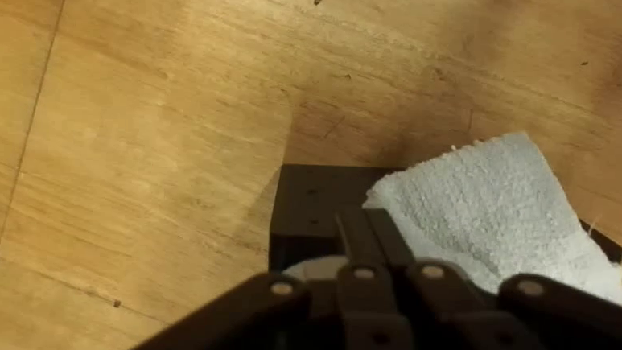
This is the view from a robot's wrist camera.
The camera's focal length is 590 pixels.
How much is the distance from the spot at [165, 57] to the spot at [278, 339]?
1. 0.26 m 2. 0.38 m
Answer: 1. 0.26 m
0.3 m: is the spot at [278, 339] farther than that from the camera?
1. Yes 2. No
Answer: 2. No
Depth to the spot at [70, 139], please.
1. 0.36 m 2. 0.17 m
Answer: 1. 0.36 m
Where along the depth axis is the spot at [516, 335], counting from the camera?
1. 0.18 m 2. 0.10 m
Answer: 2. 0.10 m
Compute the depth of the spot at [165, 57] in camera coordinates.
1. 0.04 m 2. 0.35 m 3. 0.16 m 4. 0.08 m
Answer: 2. 0.35 m
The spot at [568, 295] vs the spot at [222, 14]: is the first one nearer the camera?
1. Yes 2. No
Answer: 1. Yes
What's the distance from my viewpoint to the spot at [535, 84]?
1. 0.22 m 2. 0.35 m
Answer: 2. 0.35 m
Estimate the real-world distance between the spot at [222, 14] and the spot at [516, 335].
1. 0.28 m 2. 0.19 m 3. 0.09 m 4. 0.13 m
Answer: 1. 0.28 m
